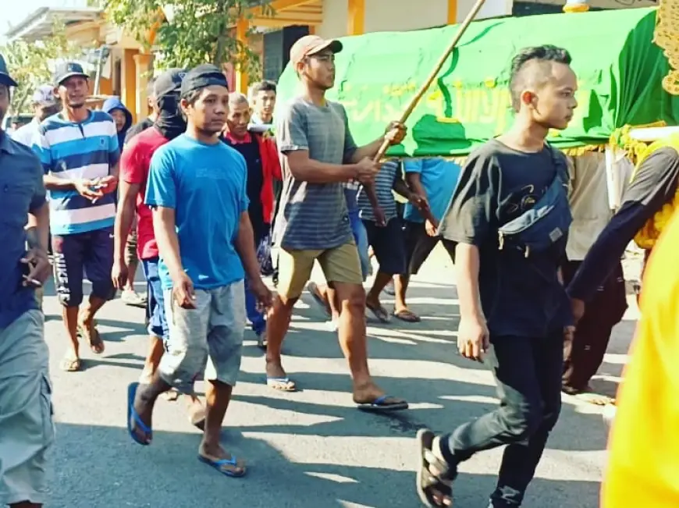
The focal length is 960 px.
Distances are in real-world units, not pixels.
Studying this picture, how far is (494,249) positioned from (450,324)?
4503 mm

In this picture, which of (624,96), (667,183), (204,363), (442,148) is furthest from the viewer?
(442,148)

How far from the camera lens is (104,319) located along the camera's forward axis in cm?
783

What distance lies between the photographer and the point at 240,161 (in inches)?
175

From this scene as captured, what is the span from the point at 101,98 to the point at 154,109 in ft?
19.5

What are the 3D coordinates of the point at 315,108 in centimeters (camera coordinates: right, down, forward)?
(-13, -79, 523)

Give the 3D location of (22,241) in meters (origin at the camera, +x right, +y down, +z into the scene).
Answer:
(-1.19, -0.05, 3.59)

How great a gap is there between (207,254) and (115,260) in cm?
123

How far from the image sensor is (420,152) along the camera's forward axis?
247 inches

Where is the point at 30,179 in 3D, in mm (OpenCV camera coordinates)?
(-1176, -282, 3631)

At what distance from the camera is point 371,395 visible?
531 centimetres

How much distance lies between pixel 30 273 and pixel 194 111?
1.15 meters

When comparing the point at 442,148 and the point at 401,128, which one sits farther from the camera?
the point at 442,148

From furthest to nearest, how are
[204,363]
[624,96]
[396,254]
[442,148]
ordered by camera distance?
[396,254], [442,148], [624,96], [204,363]

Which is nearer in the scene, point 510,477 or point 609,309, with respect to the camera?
point 510,477

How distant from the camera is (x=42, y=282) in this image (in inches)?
140

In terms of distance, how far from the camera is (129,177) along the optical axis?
5137 millimetres

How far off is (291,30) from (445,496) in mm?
13186

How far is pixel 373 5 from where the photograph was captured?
45.5 ft

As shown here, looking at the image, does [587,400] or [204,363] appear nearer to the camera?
[204,363]

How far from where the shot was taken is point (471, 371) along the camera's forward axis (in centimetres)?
648

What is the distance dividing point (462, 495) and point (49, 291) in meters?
6.03

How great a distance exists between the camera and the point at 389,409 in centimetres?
532
